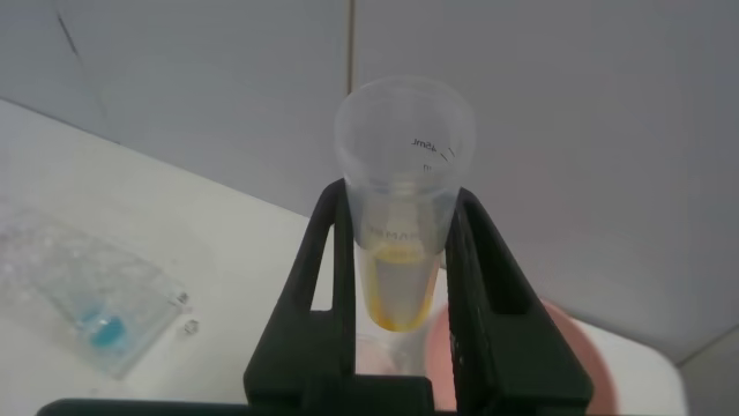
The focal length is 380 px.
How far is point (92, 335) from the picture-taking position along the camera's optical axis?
373 millimetres

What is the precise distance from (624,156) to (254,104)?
353 mm

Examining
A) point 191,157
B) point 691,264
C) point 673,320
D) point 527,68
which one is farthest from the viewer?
point 191,157

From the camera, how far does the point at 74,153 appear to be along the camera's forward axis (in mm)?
577

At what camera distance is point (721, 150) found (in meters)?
0.261

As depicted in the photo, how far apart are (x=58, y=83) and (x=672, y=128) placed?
74.2cm

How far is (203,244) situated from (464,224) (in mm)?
430

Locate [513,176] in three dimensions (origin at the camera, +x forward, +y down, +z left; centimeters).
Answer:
(33.9, -3.3, -13.3)

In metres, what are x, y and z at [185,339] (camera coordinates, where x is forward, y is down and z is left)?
(0.379, 0.129, 0.184)

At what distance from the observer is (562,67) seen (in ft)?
0.879

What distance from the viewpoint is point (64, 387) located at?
1.110ft

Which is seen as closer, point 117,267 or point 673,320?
point 673,320

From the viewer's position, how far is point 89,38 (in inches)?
17.83

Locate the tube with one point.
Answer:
(403,127)

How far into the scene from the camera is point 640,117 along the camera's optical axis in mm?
268

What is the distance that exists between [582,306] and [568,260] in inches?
2.79

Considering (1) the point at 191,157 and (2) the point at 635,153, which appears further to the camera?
(1) the point at 191,157

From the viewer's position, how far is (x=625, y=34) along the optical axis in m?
0.242
